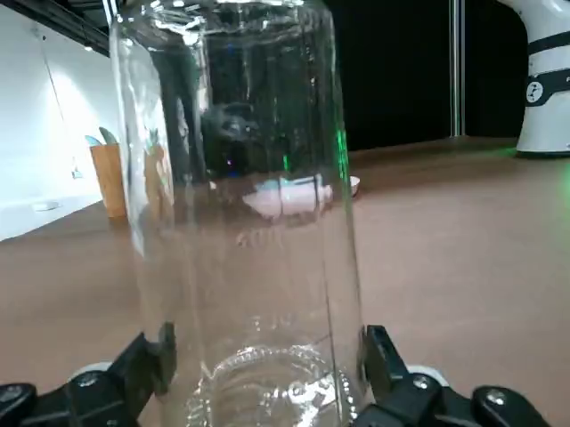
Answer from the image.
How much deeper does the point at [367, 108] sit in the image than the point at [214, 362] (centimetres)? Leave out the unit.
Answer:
112.6
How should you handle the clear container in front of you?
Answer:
Grip it gently but firmly and keep it upright, since it may be breakable.
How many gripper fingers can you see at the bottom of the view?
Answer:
Two
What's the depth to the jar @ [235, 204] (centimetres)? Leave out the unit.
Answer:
11.6
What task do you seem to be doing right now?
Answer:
I seem to be grasping or holding a clear, see-through container with the gripper.
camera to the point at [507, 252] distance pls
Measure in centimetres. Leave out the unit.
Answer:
27.0
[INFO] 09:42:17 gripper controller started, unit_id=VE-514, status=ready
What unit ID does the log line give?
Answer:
VE-514
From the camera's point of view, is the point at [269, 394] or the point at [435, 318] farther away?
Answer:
point at [435, 318]
